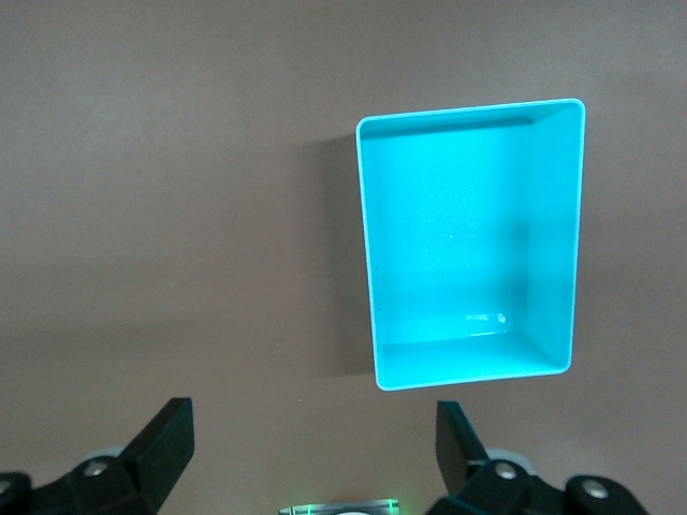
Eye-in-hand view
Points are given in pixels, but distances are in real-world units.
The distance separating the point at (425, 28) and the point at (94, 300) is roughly twenty-two inches.
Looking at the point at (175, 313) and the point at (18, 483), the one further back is the point at (175, 313).
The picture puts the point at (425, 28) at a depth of nineteen inches.
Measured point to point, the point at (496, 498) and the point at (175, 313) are twenty-two inches apart.
